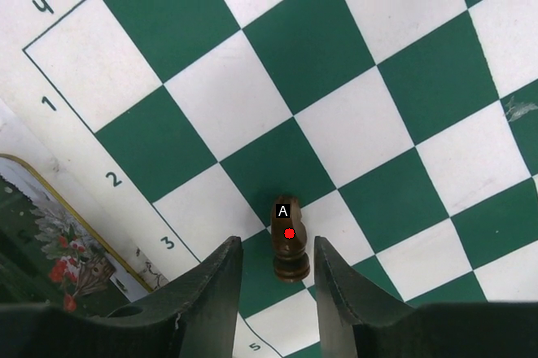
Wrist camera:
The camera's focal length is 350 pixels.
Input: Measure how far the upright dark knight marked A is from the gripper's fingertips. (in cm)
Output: The gap from the gripper tips to the upright dark knight marked A is around 1 centimetre.
